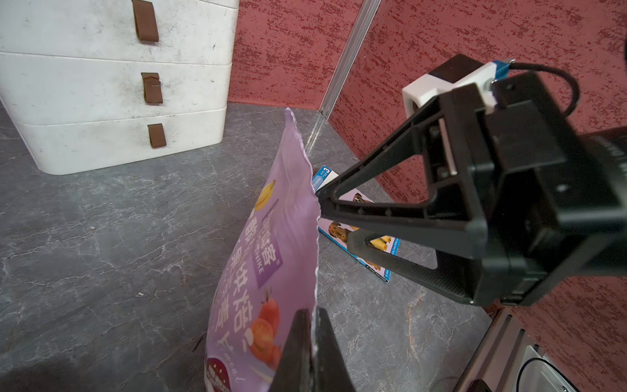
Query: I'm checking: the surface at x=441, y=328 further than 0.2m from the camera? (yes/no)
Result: yes
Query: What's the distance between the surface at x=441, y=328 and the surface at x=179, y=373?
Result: about 0.407m
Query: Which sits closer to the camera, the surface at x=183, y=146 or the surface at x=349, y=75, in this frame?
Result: the surface at x=183, y=146
